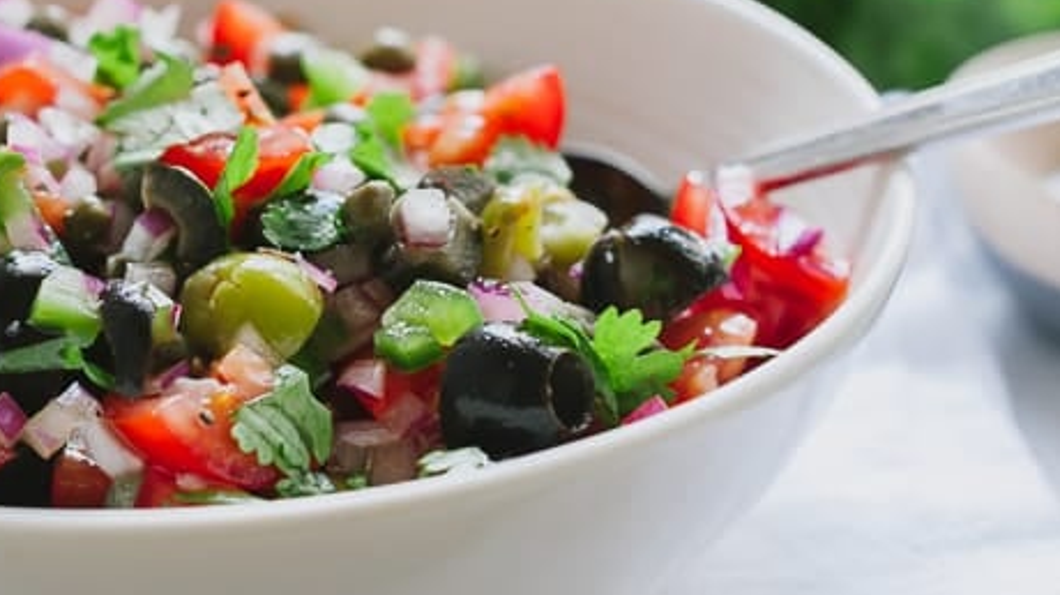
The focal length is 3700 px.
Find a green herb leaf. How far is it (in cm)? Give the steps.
Location: (618, 356)
Edges: (531, 314), (671, 383)
Span in the image = sqrt((671 - 531)^2 + (383 - 314)^2) = 156 px
Real span ≈ 2.1 cm
Depth = focal length * real span / span in the image = 3700 * 2.1 / 156 = 49.8 cm
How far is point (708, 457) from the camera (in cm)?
46.7
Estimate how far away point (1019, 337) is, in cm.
59.9
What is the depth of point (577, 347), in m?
0.492
